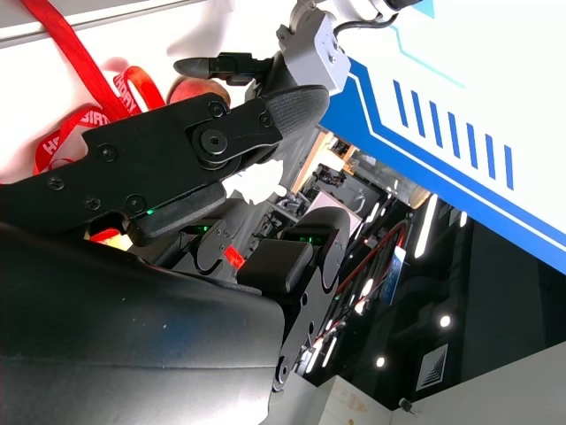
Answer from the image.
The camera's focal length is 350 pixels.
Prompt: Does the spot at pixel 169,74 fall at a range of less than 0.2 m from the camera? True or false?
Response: false

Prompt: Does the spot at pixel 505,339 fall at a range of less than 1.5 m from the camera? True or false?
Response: false

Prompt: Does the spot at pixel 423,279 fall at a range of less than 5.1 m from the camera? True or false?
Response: true

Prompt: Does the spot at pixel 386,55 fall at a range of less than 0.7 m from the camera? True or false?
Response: false

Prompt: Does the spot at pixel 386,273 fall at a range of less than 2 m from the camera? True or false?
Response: false

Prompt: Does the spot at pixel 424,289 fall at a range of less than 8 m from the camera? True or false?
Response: true

